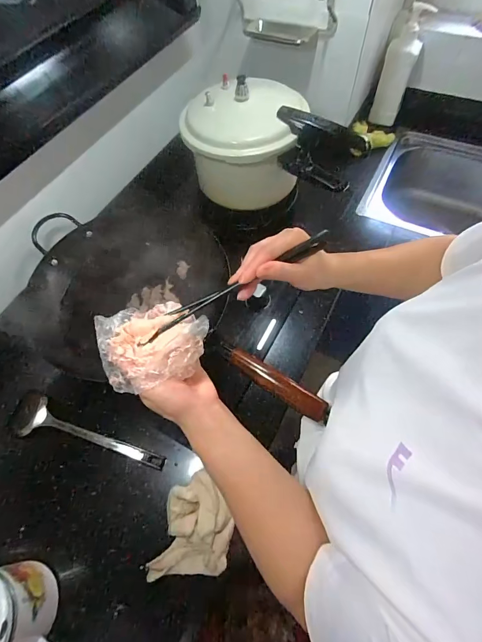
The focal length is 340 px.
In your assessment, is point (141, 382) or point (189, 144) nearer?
point (141, 382)

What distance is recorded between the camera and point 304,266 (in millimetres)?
366

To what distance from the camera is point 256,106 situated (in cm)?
66.0

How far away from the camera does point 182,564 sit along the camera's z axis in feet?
1.731

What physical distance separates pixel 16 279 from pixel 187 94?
0.775 m

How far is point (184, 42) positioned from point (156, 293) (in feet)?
2.339

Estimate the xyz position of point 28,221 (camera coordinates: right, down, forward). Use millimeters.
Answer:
(-442, -207, 674)

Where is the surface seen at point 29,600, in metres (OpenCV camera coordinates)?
(-0.279, 0.365, 0.457)

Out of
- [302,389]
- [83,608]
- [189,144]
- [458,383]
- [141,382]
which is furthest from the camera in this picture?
[189,144]

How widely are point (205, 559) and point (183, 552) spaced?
3.4 centimetres

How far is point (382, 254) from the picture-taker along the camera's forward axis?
41.7 centimetres

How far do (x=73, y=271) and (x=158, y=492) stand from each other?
43.0cm

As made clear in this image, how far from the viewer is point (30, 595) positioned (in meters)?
0.465

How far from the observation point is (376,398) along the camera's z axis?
30.4 centimetres

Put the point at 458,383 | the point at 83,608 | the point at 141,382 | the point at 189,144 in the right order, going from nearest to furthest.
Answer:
the point at 458,383 → the point at 141,382 → the point at 83,608 → the point at 189,144

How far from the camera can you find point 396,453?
25.1 cm

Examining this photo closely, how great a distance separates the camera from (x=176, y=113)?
1.081 m

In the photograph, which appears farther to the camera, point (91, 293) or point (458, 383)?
point (91, 293)

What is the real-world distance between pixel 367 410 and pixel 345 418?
2.9cm

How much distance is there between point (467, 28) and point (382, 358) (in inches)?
39.35

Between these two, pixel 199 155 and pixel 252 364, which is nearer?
pixel 252 364

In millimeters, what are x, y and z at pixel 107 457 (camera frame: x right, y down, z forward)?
(-243, 242, 617)

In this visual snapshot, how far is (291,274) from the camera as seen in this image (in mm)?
366
